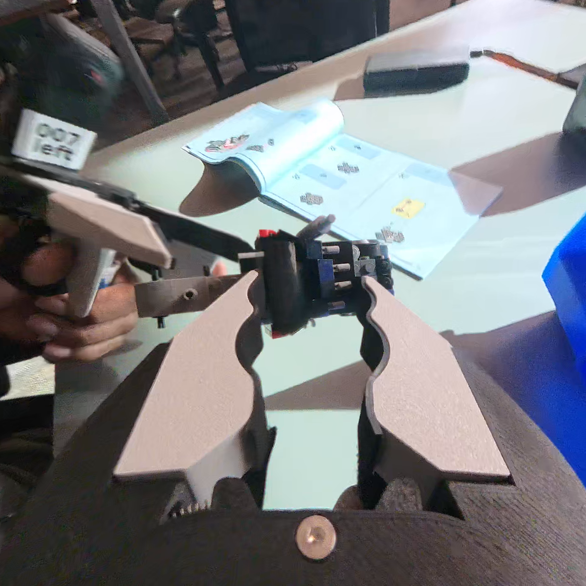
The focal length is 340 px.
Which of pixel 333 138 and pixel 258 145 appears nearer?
pixel 258 145

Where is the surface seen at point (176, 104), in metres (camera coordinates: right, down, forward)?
(-0.858, -1.418, 2.678)

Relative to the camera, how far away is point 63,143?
0.779 feet

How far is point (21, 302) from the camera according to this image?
241 millimetres

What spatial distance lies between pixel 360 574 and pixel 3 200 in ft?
0.687

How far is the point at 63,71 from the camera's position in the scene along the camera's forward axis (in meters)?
0.210

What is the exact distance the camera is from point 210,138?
1.513ft

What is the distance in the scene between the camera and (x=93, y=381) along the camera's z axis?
270 millimetres

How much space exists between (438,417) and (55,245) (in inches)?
7.56

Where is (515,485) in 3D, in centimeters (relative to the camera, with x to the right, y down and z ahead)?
(4.2, 3.6, 5.8)

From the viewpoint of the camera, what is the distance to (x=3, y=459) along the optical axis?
0.820ft

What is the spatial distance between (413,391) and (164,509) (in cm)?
5.6

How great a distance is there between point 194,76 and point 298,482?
11.369ft

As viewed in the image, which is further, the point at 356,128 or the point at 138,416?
the point at 356,128

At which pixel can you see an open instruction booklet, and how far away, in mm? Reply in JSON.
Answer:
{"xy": [350, 175], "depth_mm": 351}

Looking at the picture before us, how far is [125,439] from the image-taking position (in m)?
0.069

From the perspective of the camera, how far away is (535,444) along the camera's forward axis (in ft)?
0.211

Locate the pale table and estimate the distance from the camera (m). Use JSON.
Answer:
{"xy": [480, 310], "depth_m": 0.229}

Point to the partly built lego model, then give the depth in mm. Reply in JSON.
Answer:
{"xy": [306, 280], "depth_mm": 139}
